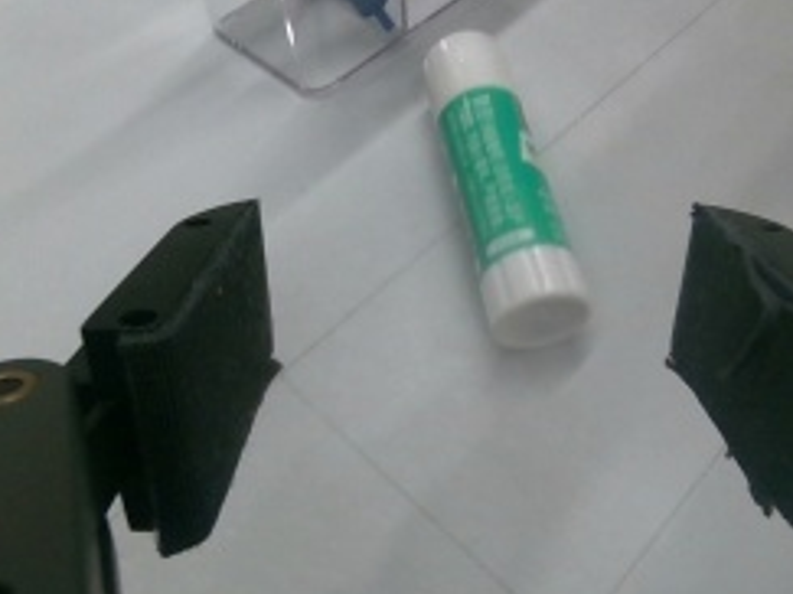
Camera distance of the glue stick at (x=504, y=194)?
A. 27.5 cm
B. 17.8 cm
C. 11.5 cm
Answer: B.
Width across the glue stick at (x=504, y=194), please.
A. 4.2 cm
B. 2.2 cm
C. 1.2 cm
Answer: B.
